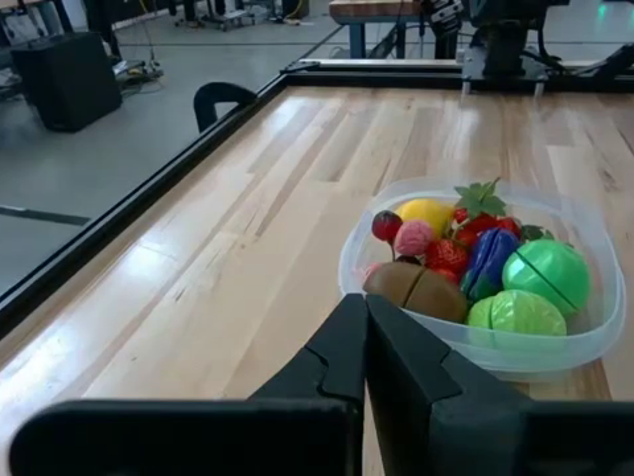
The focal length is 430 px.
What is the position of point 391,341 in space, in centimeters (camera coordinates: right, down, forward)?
(1.4, 1.9, 7.8)

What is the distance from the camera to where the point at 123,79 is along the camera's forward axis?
418.2cm

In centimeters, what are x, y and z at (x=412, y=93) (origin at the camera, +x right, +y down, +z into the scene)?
(15.8, -23.7, 69.8)

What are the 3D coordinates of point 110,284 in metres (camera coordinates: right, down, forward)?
(-0.169, 0.038, 0.355)

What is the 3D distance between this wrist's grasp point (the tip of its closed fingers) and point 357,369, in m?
0.042

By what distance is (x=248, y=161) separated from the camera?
0.528 m

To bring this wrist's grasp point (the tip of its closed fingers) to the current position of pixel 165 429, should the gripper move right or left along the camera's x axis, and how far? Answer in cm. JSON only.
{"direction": "left", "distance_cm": 2.7}

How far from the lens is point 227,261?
1.205 ft

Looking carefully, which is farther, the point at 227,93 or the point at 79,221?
the point at 79,221

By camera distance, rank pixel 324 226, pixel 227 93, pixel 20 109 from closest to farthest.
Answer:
pixel 324 226, pixel 227 93, pixel 20 109

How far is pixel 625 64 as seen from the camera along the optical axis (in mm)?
610

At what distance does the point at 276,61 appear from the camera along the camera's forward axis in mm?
4593

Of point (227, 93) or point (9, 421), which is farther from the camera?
point (227, 93)

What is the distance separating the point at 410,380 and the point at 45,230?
2536mm

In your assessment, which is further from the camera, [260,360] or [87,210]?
[87,210]

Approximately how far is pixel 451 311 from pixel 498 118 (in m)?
0.434

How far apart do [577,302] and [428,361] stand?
23.0cm

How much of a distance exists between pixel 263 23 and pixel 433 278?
6535mm

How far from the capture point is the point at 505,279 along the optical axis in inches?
10.49

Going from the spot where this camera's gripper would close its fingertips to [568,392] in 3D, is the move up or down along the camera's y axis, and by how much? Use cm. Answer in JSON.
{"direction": "down", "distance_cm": 6.8}

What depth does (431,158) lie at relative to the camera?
49.5 cm

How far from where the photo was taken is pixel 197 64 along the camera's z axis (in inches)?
186.37

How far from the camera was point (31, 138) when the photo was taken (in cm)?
330.0

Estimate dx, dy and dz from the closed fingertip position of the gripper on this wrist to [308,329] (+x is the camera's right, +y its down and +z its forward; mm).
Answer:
(-20, 43, 188)

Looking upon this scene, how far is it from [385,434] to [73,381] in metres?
0.263

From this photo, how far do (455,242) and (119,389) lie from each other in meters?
0.243

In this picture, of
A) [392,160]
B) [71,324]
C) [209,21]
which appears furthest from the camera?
[209,21]
